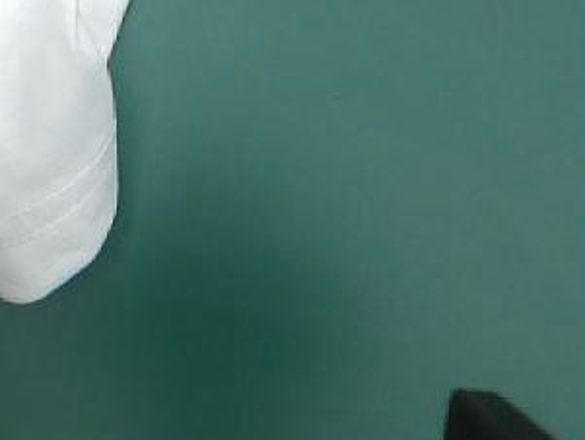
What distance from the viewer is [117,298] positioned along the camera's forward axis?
0.251 metres

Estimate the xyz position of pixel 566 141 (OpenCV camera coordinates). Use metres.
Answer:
(0.072, -0.021, 0.264)

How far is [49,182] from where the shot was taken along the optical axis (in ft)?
0.785

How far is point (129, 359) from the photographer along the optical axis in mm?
251

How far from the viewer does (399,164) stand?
259 millimetres

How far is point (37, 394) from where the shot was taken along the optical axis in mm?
248

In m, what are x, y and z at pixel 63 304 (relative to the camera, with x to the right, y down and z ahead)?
(-0.060, 0.022, 0.250)

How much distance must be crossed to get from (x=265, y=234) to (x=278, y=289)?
0.015 meters

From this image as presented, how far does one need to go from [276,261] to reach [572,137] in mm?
85

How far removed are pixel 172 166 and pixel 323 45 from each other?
0.170 feet

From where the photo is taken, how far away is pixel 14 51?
0.231 m

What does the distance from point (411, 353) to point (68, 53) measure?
118mm

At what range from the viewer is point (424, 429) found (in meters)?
0.259

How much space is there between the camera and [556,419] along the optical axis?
26.3 cm

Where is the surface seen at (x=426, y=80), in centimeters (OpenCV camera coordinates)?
(3.5, -3.7, 26.0)

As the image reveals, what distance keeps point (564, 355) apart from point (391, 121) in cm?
7.6

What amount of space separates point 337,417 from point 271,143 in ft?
0.244

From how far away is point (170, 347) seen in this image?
0.252m
